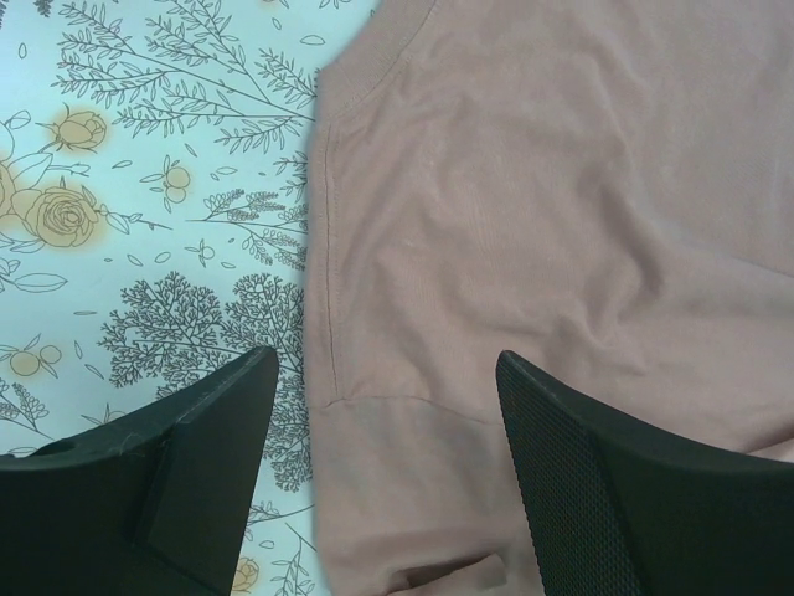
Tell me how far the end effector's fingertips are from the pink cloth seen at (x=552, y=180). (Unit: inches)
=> approx 6.6 inches
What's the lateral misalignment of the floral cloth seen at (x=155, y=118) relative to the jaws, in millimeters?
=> Close to 105 millimeters to the left.
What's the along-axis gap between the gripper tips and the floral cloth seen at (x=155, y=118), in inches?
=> Something like 4.9 inches.
